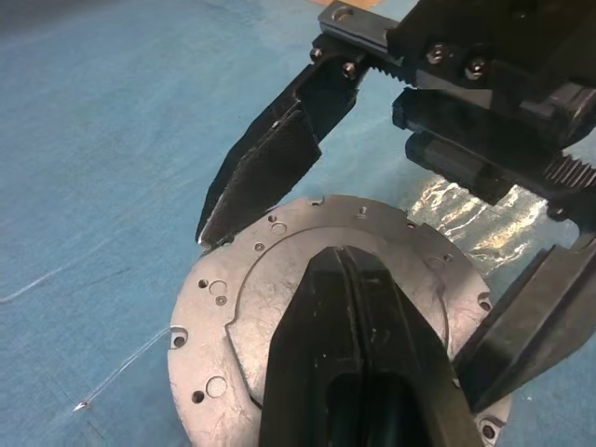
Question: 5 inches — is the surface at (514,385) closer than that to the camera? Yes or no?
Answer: yes

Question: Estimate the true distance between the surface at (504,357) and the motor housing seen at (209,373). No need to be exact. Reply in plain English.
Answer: Approximately 3 inches.

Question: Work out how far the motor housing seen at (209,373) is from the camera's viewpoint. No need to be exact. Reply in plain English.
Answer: Close to 4 inches.

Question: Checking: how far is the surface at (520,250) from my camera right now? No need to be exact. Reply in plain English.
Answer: Its depth is about 7 inches.

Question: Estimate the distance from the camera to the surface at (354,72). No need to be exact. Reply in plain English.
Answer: Approximately 4 inches.

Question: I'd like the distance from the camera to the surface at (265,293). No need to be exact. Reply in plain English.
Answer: It's 4 inches away.

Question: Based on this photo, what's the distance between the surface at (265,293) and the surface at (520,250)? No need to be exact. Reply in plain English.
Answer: About 5 inches.

